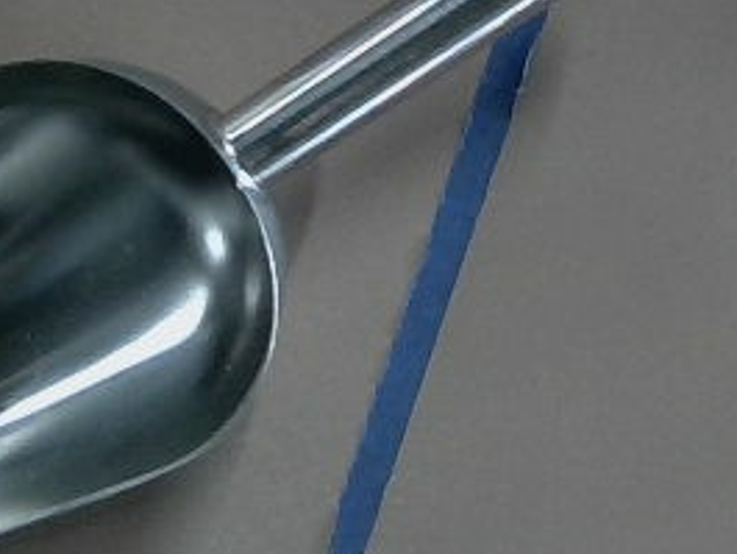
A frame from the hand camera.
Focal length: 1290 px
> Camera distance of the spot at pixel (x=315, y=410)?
32.4 centimetres.
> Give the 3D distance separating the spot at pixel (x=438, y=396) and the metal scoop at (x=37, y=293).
10.1 centimetres.
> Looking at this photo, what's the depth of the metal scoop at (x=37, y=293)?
29.0 centimetres.
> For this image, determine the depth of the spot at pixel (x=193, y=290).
28.4 centimetres.
